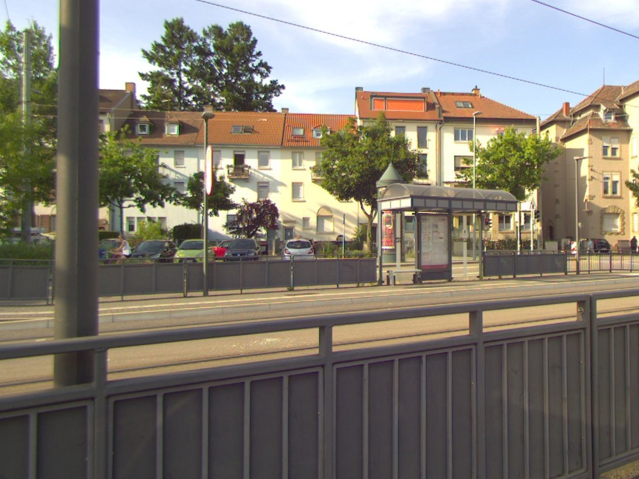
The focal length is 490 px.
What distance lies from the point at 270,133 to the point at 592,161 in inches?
1303

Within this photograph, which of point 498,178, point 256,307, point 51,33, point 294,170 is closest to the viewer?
point 51,33

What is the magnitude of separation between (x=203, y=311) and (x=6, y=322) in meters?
3.20

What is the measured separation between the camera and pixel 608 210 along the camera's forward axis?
4856cm

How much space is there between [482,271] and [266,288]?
316 inches

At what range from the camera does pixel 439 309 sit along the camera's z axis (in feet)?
33.4

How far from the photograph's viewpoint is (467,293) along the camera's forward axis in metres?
12.7

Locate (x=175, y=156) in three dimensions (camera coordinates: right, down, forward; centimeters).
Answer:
(-1358, -766, 4904)

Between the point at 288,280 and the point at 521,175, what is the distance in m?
30.5

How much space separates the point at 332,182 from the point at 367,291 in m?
26.9

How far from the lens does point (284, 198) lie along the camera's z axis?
160 ft

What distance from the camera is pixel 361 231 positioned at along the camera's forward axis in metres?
43.1

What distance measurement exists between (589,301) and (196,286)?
9676 millimetres

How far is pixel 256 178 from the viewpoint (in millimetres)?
48768

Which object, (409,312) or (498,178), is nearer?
(409,312)

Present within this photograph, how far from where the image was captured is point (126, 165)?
83.2 ft

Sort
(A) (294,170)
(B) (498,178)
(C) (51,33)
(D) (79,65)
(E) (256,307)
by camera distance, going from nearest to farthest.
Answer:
(C) (51,33) < (D) (79,65) < (E) (256,307) < (B) (498,178) < (A) (294,170)

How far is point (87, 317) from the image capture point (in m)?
9.64

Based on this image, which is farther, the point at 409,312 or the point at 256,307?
the point at 256,307

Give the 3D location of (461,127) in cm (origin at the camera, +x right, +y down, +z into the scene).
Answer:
(1505, -1138, 5092)

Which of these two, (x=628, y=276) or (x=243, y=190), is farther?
(x=243, y=190)

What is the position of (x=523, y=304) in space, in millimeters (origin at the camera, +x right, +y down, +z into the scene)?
(4464, 1381, 10453)

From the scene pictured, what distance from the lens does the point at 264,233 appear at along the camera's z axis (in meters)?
48.8
